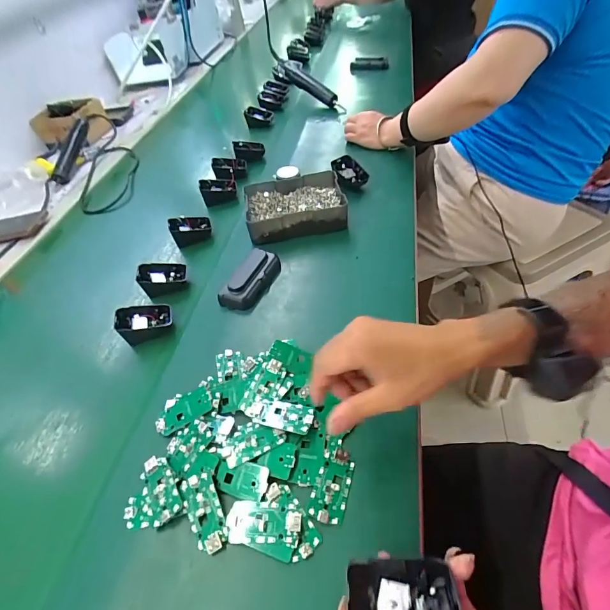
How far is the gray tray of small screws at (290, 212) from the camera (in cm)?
63.3
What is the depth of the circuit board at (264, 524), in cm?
32.4
